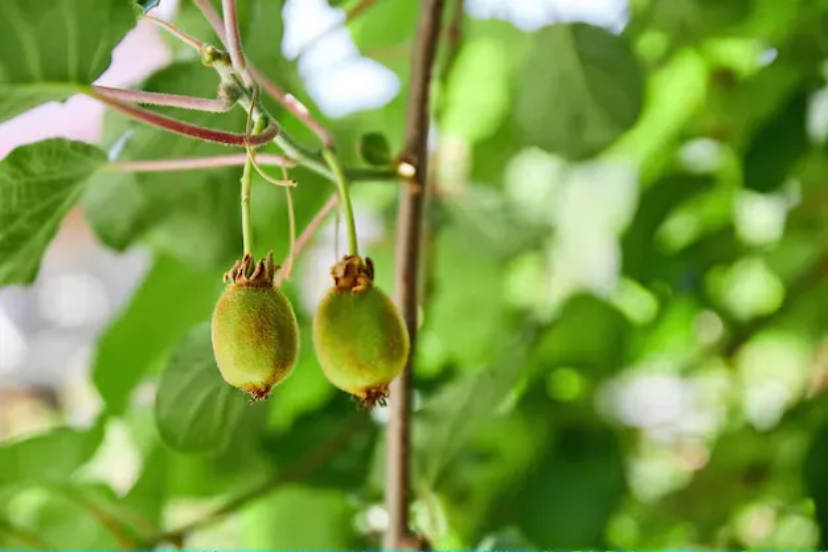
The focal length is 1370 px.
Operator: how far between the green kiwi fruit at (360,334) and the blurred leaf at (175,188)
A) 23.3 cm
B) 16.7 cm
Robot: B)
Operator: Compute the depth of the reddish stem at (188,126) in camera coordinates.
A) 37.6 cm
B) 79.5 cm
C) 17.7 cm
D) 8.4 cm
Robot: A)
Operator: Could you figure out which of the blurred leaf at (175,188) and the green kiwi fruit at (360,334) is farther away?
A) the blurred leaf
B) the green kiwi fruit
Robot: A)
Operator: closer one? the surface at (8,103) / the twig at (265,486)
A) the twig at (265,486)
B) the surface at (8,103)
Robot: B)
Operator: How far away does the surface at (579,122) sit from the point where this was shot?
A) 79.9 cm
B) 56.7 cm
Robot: B)
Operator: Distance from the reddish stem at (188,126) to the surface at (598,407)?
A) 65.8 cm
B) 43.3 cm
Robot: B)
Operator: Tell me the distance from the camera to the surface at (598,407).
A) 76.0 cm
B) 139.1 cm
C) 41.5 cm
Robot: A)
